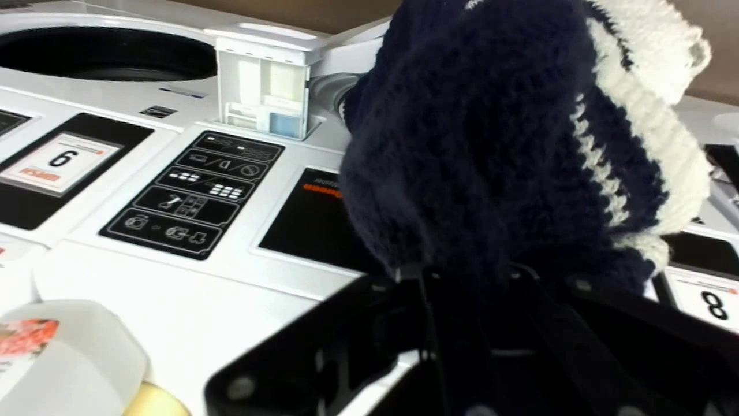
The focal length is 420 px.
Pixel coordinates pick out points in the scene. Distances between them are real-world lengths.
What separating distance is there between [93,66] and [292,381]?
4.022 ft

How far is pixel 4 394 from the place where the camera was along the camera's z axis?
0.28m

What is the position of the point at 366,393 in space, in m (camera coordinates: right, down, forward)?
(-0.002, 0.050, 0.115)

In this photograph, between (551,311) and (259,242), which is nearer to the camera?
(551,311)

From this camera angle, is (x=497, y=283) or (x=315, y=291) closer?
(x=497, y=283)

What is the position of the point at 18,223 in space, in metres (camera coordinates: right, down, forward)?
(-0.341, 0.013, 0.409)

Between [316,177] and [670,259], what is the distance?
0.39 meters

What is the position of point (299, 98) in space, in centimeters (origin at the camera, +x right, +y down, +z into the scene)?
(-9.6, -14.7, 56.0)

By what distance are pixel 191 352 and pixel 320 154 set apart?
0.27 metres

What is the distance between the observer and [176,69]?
1.10 m

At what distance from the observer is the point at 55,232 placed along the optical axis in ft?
1.31

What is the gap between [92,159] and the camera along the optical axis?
1.626 ft

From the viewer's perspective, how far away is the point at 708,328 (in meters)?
0.10

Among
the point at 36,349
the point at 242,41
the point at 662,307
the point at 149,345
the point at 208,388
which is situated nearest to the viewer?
the point at 208,388

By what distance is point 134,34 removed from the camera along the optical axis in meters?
1.06

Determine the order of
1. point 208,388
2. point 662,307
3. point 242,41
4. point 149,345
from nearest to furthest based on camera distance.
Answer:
1. point 208,388
2. point 662,307
3. point 149,345
4. point 242,41

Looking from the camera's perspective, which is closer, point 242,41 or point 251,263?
point 251,263

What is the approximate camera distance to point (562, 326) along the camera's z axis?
0.10 metres

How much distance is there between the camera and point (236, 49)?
53.2cm

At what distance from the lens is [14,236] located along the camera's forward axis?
0.40 meters

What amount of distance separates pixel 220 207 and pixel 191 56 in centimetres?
81.5

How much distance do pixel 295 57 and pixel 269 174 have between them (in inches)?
6.08

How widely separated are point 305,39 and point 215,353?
39.6cm
